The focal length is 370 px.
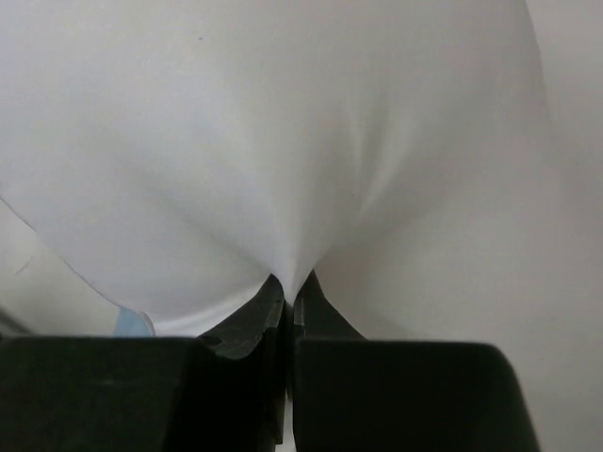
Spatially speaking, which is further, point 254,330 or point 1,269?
point 1,269

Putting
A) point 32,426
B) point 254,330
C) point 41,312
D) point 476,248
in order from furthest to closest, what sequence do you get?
point 41,312 → point 476,248 → point 254,330 → point 32,426

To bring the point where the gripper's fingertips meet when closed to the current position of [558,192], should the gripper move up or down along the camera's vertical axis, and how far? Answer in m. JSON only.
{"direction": "up", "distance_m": 0.049}

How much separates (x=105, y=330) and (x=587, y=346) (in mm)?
576

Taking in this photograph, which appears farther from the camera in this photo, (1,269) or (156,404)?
(1,269)

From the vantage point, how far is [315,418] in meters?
0.030

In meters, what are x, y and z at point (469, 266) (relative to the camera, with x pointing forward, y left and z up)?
(0.322, -0.140, -0.037)

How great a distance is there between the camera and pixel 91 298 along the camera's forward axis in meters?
0.525

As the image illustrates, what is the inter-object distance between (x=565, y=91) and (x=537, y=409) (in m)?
0.340

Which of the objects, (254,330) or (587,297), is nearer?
(254,330)

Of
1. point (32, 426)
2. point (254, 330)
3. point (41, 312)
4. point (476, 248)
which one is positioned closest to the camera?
point (32, 426)

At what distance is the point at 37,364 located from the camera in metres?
0.032

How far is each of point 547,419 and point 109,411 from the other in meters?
0.439

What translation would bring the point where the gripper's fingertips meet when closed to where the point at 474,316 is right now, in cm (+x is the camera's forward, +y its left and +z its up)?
(18.3, -15.4, -6.5)

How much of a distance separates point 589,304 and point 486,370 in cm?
42.1

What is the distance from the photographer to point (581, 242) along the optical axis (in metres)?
0.365

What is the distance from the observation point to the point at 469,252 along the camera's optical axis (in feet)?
1.045

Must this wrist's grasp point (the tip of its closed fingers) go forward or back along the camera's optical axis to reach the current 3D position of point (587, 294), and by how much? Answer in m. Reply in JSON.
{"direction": "forward", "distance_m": 0.210}

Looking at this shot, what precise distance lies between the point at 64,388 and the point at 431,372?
1.23 inches

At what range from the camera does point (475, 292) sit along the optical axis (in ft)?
1.077

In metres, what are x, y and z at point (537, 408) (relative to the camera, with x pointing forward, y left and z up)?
(0.350, -0.218, -0.177)

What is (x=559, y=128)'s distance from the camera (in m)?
0.402

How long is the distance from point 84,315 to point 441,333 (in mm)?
483

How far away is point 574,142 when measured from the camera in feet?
1.297

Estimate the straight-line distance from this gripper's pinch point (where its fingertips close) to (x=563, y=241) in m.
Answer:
0.328

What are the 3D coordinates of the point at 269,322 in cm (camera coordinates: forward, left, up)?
(8.6, 0.9, -2.3)

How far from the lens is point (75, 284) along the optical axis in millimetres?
538
